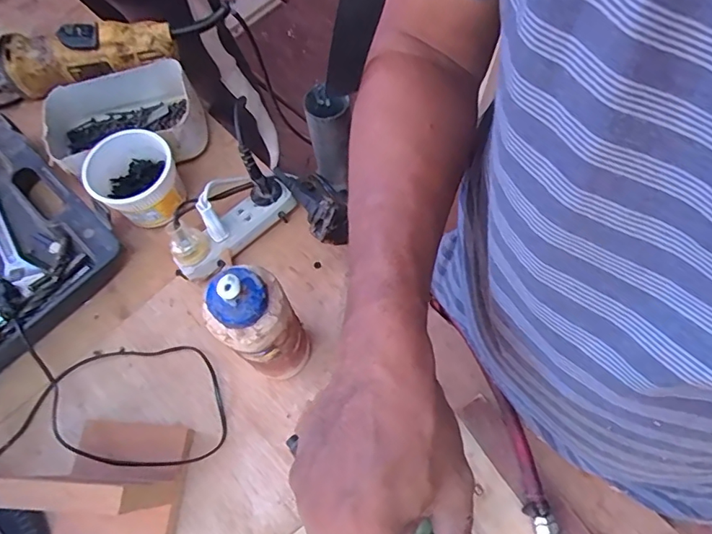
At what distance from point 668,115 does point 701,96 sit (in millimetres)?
11

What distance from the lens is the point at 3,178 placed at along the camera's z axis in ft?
2.141

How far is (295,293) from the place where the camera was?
552mm

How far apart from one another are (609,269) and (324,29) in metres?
1.908

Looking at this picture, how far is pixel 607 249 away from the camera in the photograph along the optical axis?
0.712ft

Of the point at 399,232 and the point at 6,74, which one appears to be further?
the point at 6,74

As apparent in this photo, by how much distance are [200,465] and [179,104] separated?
45.6 cm

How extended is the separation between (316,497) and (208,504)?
28.3 centimetres

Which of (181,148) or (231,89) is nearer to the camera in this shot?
(181,148)

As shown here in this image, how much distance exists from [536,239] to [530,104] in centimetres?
6.3

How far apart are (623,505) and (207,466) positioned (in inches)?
15.80

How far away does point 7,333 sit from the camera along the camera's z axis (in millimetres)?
539

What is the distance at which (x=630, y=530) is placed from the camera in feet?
1.518

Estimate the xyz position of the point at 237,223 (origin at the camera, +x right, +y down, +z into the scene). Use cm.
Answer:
(-13.1, -4.9, 56.2)

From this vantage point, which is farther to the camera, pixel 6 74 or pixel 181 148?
pixel 6 74

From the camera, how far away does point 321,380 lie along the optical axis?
20.72 inches

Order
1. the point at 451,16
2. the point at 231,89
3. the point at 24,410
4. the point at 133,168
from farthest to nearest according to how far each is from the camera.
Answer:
the point at 231,89 → the point at 133,168 → the point at 24,410 → the point at 451,16

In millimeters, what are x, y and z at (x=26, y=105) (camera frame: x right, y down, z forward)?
(-468, -229, 727)

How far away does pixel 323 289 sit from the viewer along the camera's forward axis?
561 millimetres

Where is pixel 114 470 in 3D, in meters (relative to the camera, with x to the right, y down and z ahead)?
(-0.217, 0.183, 0.459)

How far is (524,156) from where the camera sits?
224mm

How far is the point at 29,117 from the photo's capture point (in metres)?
0.741

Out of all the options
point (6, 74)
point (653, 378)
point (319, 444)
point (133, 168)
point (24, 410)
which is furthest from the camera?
point (6, 74)
